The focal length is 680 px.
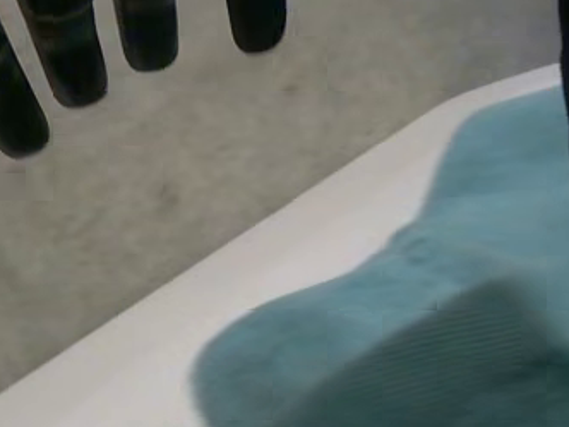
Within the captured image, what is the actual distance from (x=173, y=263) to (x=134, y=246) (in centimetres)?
4.3

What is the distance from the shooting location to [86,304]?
596mm

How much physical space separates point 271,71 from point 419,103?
230 millimetres

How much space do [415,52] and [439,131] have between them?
175 mm

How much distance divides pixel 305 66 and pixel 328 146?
0.306 ft

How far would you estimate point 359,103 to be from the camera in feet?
2.699

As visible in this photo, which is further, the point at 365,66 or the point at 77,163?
the point at 365,66

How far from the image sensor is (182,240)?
0.660 metres

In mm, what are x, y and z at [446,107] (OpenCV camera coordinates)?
(202, -131, 860)

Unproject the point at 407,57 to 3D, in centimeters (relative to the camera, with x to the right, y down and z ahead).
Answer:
(15.5, -19.6, 88.3)

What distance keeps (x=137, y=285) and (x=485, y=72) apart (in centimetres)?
60.6

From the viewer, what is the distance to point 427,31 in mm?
911

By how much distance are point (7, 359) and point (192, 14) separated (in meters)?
0.380

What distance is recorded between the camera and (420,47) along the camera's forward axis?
2.956 feet

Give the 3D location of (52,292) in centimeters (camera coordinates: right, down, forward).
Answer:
(-20.2, 6.9, 57.9)

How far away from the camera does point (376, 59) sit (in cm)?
84.9

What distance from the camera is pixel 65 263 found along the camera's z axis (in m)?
0.589

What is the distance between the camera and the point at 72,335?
0.583 meters

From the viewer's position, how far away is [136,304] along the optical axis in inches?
24.46

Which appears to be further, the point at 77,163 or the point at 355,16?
the point at 355,16
